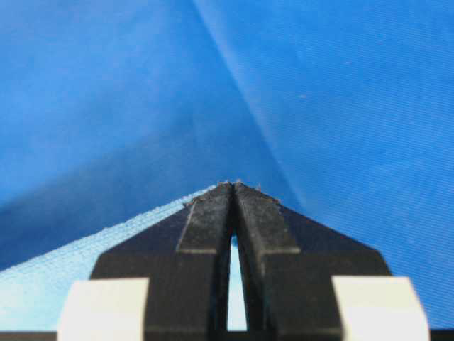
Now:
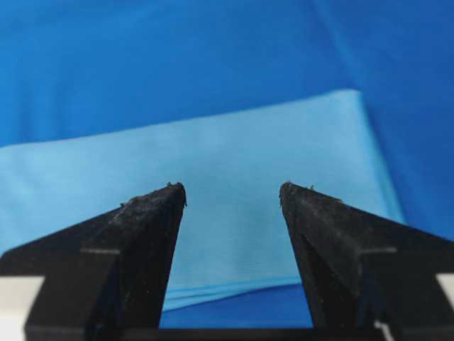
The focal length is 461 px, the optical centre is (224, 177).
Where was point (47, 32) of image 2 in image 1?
out of view
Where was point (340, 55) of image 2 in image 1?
[217, 66]
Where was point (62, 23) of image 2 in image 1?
out of view
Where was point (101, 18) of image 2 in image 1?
out of view
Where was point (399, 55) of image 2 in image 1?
[304, 56]
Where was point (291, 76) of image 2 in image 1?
[148, 116]
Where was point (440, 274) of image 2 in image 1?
on the gripper
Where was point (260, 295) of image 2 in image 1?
out of view
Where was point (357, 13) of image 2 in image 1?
out of view
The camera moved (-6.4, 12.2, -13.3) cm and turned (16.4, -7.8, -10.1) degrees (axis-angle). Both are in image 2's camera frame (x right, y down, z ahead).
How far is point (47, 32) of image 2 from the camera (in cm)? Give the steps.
In image 1: out of view, so can't triangulate
Estimated depth ≈ 45.4 cm
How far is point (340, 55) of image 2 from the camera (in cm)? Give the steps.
In image 1: (217, 66)
Lens distortion: small
With the camera's turn undone = (217, 66) rotated by (-16.4, 7.8, 10.1) degrees = (287, 205)
Disparity in y = 205 − 55 = 150 px
Pixels from centre = 205 − 177 = 28 px
Depth = (focal length × move down − pixels from centre × move ahead) ÷ disparity = (461 × 12.2 − 28 × (-13.3)) ÷ 150 = (5624.2 − (-372.4)) ÷ 150 = 5996.6 ÷ 150 = 40.0 cm
